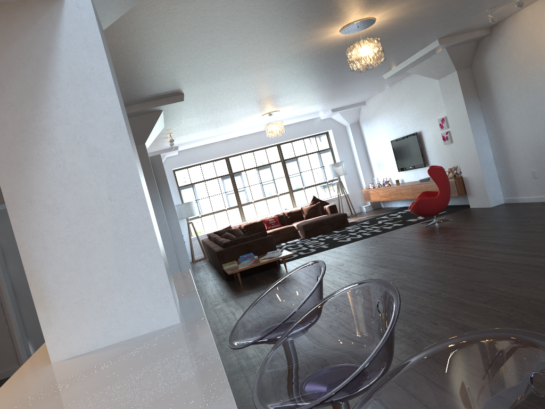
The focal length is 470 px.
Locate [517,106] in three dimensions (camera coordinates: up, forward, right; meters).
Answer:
(1.61, 7.73, 4.01)

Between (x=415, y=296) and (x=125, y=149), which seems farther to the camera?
(x=415, y=296)

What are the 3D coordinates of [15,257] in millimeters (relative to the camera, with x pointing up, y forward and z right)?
(-723, 6443, -3506)

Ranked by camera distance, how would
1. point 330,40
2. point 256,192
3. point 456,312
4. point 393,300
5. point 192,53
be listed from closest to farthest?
point 393,300 → point 456,312 → point 192,53 → point 330,40 → point 256,192

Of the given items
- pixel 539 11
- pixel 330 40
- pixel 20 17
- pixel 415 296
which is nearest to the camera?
pixel 20 17

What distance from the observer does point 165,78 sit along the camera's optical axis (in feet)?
18.8

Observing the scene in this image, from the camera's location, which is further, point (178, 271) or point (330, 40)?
point (178, 271)

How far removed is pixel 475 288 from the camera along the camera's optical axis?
14.2 ft

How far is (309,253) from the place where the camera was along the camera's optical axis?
886cm

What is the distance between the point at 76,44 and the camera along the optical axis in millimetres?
2211

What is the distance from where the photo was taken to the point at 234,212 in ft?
44.3

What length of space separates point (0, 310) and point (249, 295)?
10.1 ft

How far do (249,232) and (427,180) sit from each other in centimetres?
437

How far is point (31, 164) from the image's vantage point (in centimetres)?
216

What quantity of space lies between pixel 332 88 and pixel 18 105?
8.01 m

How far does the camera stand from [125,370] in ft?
5.78

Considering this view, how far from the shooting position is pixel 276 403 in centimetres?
131

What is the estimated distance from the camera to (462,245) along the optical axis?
20.2 feet

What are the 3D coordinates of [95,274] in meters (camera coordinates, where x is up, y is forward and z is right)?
(-0.33, 2.21, -0.83)

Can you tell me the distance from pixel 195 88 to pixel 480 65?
16.7ft

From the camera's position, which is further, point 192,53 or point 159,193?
point 159,193

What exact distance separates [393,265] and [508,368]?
538 centimetres

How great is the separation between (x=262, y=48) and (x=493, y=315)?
3.78 meters
